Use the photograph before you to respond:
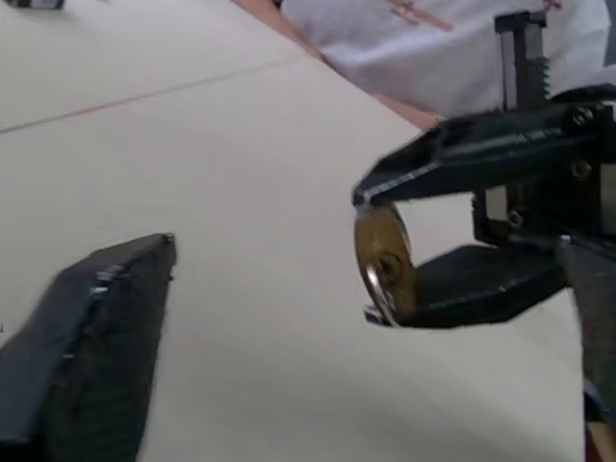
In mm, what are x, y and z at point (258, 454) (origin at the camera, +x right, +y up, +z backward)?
(-20, -90, -254)

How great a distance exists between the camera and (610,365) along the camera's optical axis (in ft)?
0.280

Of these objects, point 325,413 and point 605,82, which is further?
point 325,413

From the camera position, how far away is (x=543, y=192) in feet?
0.585

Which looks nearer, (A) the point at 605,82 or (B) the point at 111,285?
(B) the point at 111,285

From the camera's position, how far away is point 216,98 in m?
0.492

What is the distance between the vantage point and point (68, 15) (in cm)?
47.4

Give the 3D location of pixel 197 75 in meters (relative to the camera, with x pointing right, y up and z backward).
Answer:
(-0.090, 0.126, -0.508)

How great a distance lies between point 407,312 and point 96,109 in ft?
1.034

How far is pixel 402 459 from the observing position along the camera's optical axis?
29.3cm

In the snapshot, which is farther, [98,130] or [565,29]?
[565,29]

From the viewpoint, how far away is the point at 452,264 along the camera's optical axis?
0.586ft

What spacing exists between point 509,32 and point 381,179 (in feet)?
0.260

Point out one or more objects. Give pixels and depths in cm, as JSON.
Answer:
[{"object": "padlock", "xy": [388, 266], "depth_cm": 13.2}]

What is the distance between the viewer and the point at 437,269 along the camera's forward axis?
17.5 cm

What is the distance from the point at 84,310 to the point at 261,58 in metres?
0.597

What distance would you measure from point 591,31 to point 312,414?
0.714 metres

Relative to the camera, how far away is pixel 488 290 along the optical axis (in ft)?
0.529
